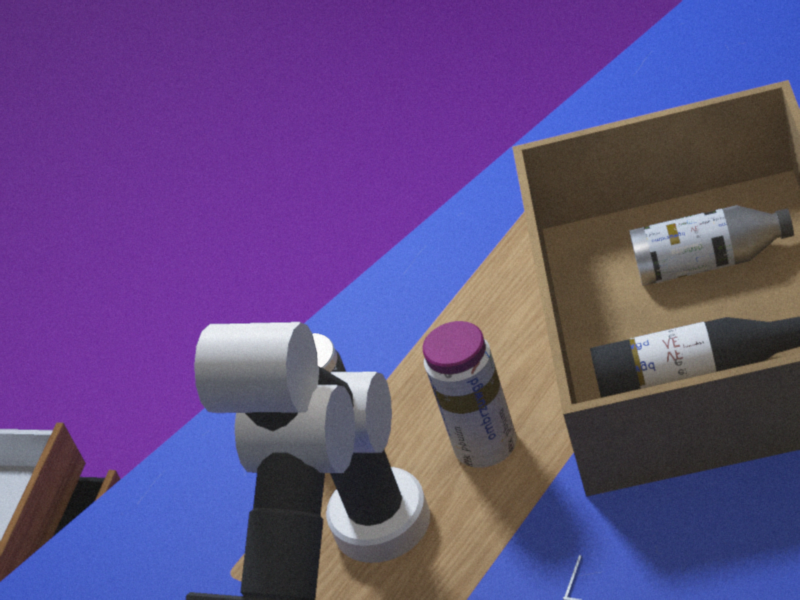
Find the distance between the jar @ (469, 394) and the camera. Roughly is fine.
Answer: About 1.8 m.
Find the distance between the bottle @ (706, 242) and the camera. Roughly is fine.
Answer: About 1.9 m.
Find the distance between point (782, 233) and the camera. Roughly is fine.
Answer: About 1.9 m.
